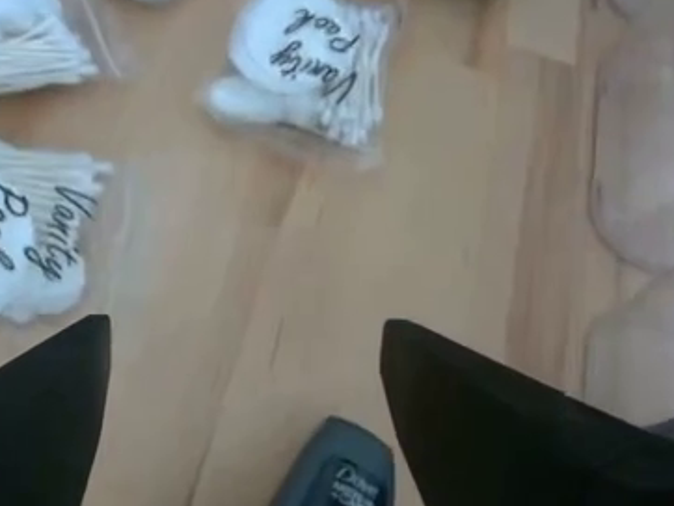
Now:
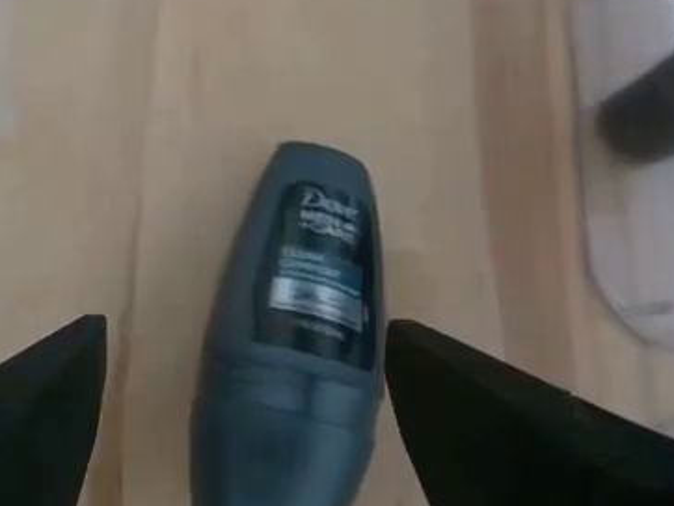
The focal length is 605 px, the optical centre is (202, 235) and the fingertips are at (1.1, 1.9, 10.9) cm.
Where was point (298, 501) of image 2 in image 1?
out of view
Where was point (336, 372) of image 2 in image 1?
out of view
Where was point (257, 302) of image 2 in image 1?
out of view
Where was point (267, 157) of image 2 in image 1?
[316, 424]
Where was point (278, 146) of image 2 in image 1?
[326, 418]
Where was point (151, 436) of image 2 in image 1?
out of view
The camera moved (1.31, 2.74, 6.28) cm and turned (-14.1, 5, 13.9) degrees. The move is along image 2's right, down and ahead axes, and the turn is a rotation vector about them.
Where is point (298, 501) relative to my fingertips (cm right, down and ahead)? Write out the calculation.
Match in image 1: out of view, so can't triangulate
Depth by eye ≈ 13.3 cm
Right of the camera = (x − centre x) × depth ÷ focal length = (298 − 202) × 13.3 ÷ 605 = 2.1 cm
Down from the camera = (y − centre y) × depth ÷ focal length = (501 − 235) × 13.3 ÷ 605 = 5.8 cm
Offset = (right, down, depth) − fingertips = (2.1, 5.8, 13.3) − (1.1, 1.9, 10.9) = (1.0, 3.9, 2.4) cm
Would closing now pinch that exact spot? no
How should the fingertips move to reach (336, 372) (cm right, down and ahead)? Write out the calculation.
Match in image 1: out of view, so can't triangulate
Depth by eye ≈ 14.1 cm
Right of the camera = (x − centre x) × depth ÷ focal length = (336 − 202) × 14.1 ÷ 605 = 3.1 cm
Down from the camera = (y − centre y) × depth ÷ focal length = (372 − 235) × 14.1 ÷ 605 = 3.2 cm
Offset = (right, down, depth) − fingertips = (3.1, 3.2, 14.1) − (1.1, 1.9, 10.9) = (2.0, 1.3, 3.2) cm
Would closing now pinch that exact spot? no
